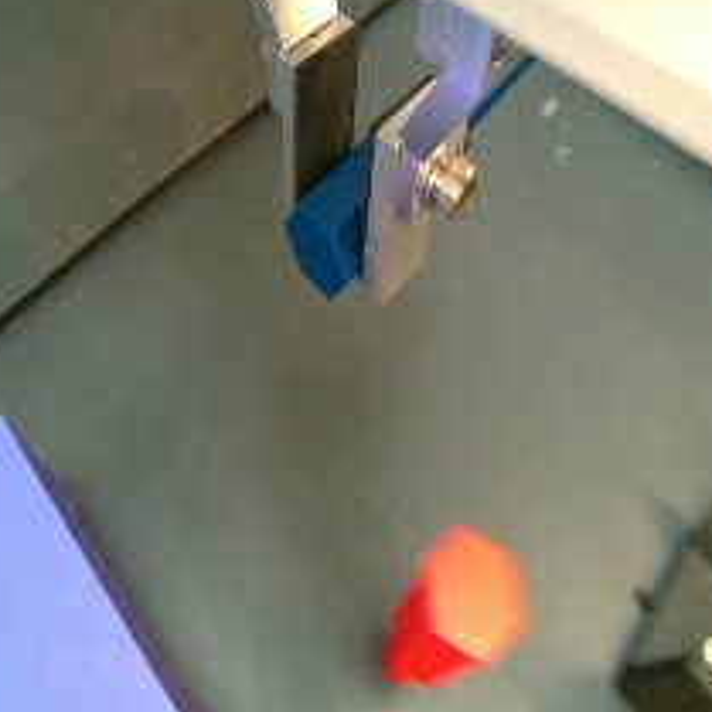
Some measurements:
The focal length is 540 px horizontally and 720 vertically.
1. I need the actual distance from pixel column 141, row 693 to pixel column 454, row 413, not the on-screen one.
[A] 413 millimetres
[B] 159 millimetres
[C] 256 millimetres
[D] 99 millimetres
[B] 159 millimetres
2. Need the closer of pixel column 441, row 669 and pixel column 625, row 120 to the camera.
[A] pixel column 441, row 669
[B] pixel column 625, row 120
[A] pixel column 441, row 669
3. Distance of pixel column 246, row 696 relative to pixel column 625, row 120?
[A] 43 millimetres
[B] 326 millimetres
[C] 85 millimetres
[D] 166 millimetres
[B] 326 millimetres
